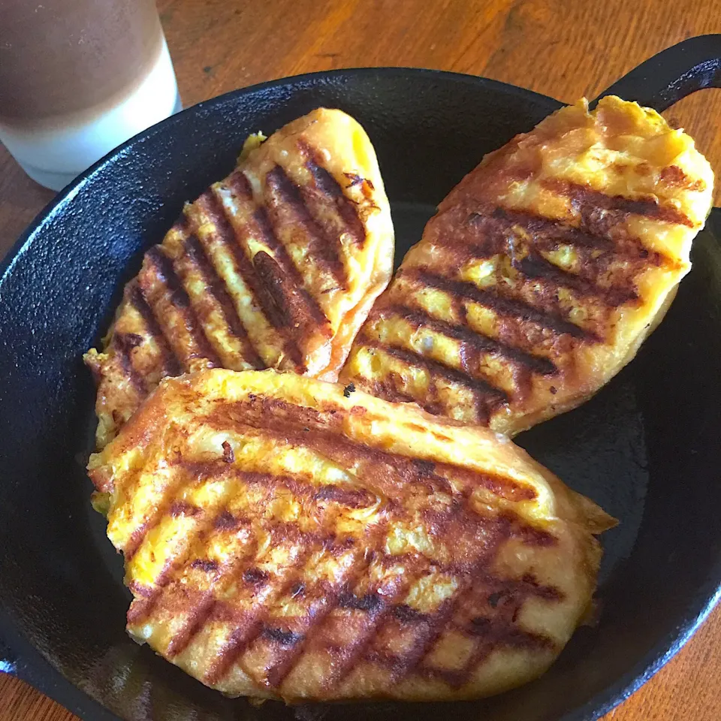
need width of the grilled bread at (340,541)
I need it in cm. No need to be exact.
About 10 cm.
What is the true length of the grilled bread at (340,541), not its size in pixels (cm)? No need to be exact.
About 17 cm.
Give me the range from the camera to the grilled bread at (340,541). I need it in cm. No need to be exact.
About 35 cm.
